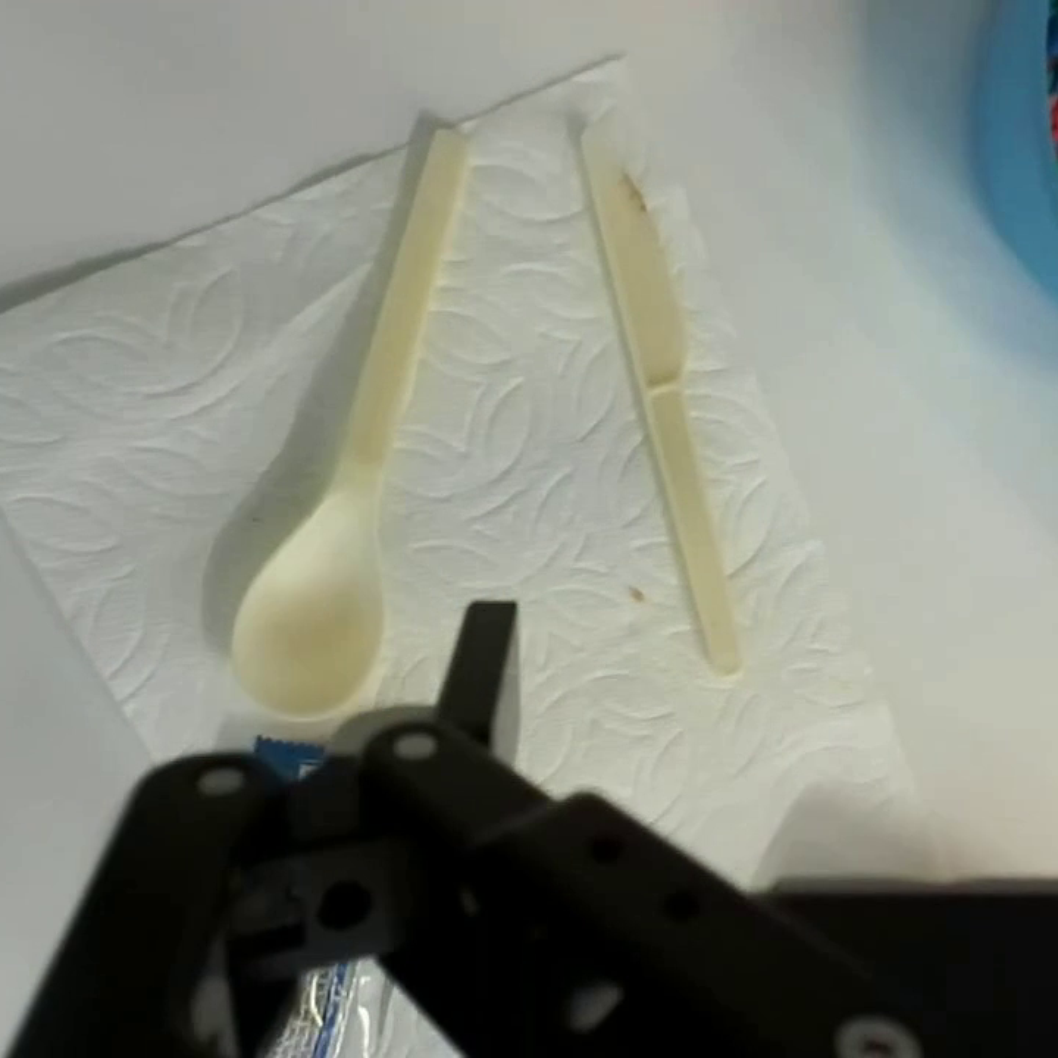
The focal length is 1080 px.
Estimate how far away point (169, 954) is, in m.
0.084
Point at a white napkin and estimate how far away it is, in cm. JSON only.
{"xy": [146, 394], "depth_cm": 25.1}
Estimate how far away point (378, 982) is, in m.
0.271
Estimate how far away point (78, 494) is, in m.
0.250
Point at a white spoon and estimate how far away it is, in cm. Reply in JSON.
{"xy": [309, 619], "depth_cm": 26.3}
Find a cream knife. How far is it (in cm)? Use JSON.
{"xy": [648, 306], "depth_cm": 28.2}
